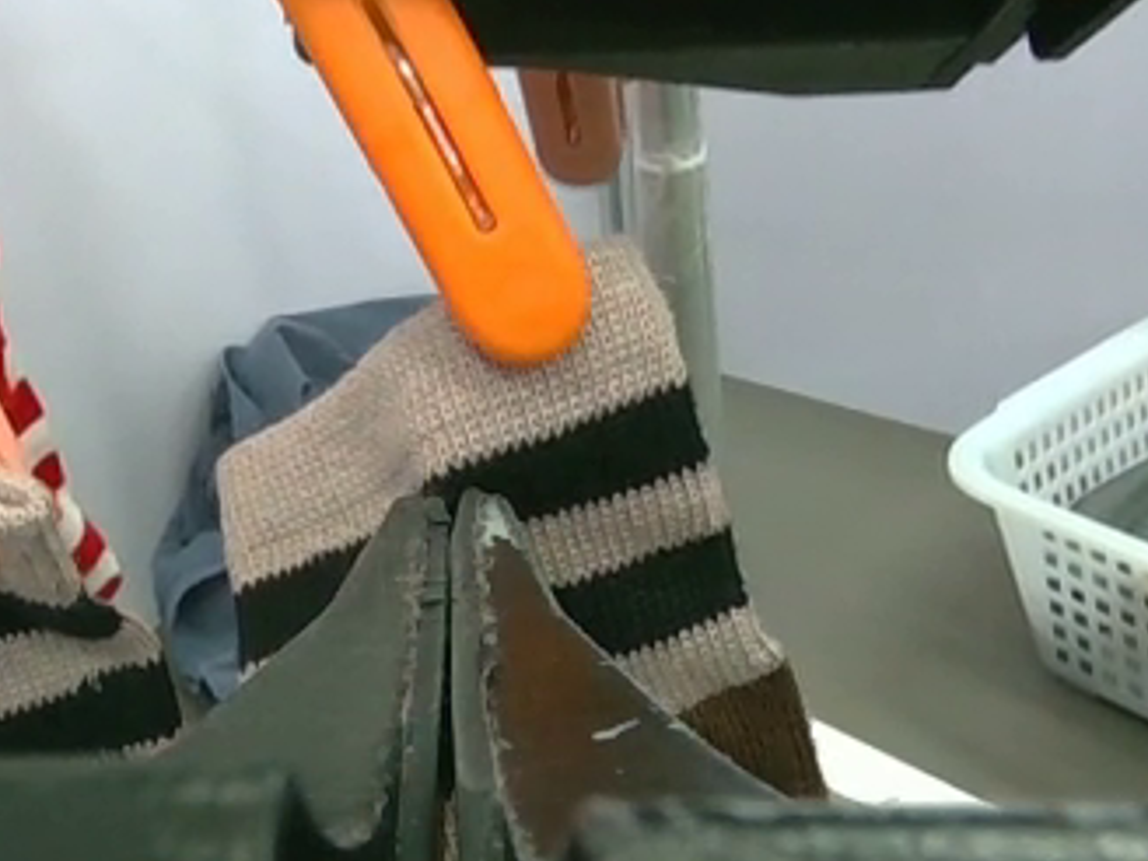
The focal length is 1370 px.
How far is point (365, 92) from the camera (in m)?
0.134
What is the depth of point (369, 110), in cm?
13.4
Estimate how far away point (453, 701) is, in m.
0.092
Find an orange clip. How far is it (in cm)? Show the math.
Location: (397, 57)
Edge pixels: (358, 139), (484, 70)
Span in pixels = √((484 - 358)² + (139 - 70)²) = 144 px
Actual span ≈ 1.4 cm
Distance = focal length · actual span / span in pixels = 1370 · 1.4 / 144 = 13.3 cm
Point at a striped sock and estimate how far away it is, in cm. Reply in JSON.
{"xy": [589, 439], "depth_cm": 15.0}
